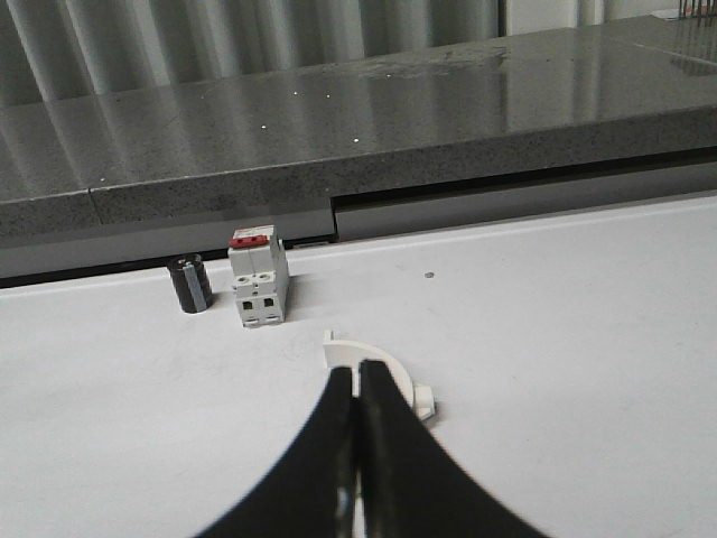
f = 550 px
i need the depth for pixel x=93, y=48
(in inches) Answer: 42.5
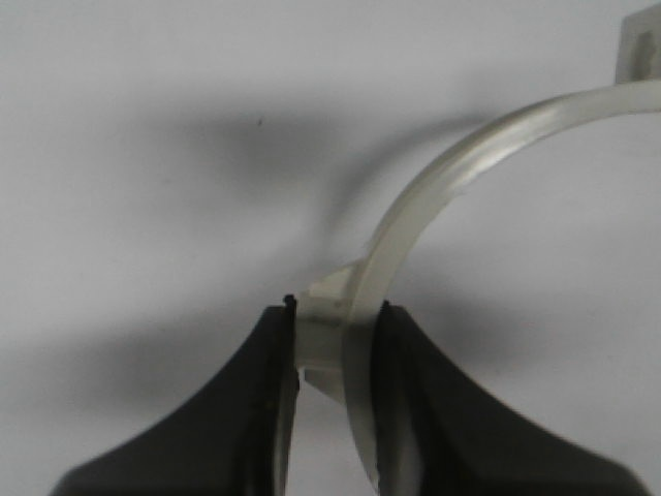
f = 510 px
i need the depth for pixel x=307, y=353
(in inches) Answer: 5.0
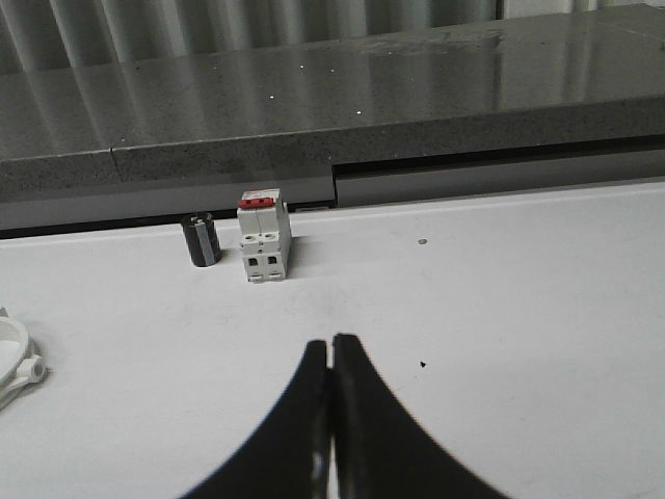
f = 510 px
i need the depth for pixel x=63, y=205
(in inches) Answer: 23.3
